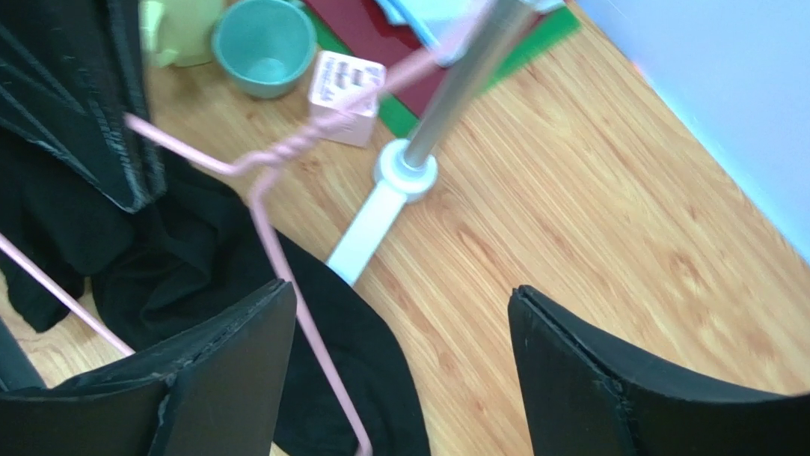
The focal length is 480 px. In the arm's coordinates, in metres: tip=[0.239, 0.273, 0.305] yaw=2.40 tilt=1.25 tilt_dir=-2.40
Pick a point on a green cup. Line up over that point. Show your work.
Green cup: at (265, 34)
Where the gripper would land: (321, 370)
Offset right in the image ≈ -0.076 m
Offset up in the image ≈ 0.315 m
Image right, in the arm's axes = (cos(yaw), sin(yaw)) = (cos(2.40), sin(2.40)) = (-0.737, 0.675)
Image up, in the arm's axes = (-sin(yaw), cos(yaw)) = (-0.675, -0.737)
Move = offset right × image right + offset up × image up = -0.076 × (-0.737, 0.675) + 0.315 × (-0.675, -0.737) = (-0.157, -0.283) m
Goal = tip + move = (0.239, 0.273) + (-0.157, -0.283) = (0.082, -0.010) m
Distance to move = √((-0.157)² + (-0.283)²) = 0.324 m
Lined up to begin with (within 0.02 m)? 0.324 ≥ 0.02, so no
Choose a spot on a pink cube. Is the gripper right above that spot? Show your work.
Pink cube: at (345, 73)
Where the gripper would land: (321, 370)
Offset right in the image ≈ 0.001 m
Offset up in the image ≈ 0.259 m
Image right, in the arm's axes = (cos(yaw), sin(yaw)) = (cos(2.40), sin(2.40)) = (-0.737, 0.675)
Image up, in the arm's axes = (-sin(yaw), cos(yaw)) = (-0.675, -0.737)
Move = offset right × image right + offset up × image up = 0.001 × (-0.737, 0.675) + 0.259 × (-0.675, -0.737) = (-0.176, -0.190) m
Goal = tip + move = (0.239, 0.273) + (-0.176, -0.190) = (0.063, 0.083) m
Distance to move = √((-0.176)² + (-0.190)²) = 0.259 m
Lined up (within 0.02 m)? 0.259 ≥ 0.02, so no
